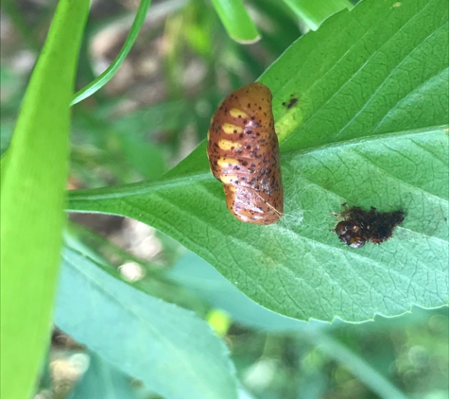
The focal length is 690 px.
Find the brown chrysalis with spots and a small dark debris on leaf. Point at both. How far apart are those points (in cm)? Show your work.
Brown chrysalis with spots: at (248, 155), depth ≈ 7.1 cm
Small dark debris on leaf: at (366, 225), depth ≈ 7.0 cm
Difference in the image plane ≈ 1.4 cm
Depth difference = 7.1 − 7.0 = 0.1 cm
Straight-line distance = √(difference in the image plane² + depth difference²) = √(1.4² + 0.1²) = 1.4 cm
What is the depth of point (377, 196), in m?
0.072
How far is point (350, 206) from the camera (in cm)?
7.2
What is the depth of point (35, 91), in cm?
5.0
